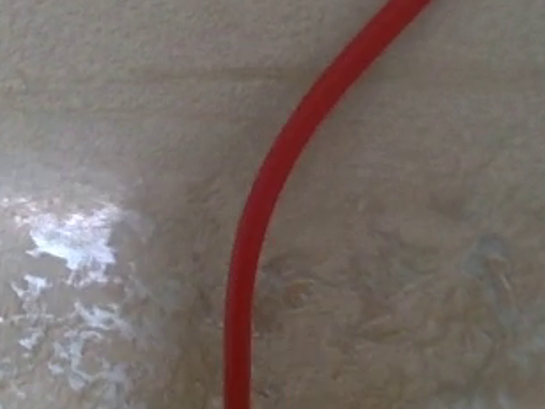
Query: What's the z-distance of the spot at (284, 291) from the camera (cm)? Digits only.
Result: 8.9
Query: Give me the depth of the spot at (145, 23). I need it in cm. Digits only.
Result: 7.6
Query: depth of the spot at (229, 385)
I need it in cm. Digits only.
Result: 9.4
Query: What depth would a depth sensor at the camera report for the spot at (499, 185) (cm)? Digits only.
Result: 8.1
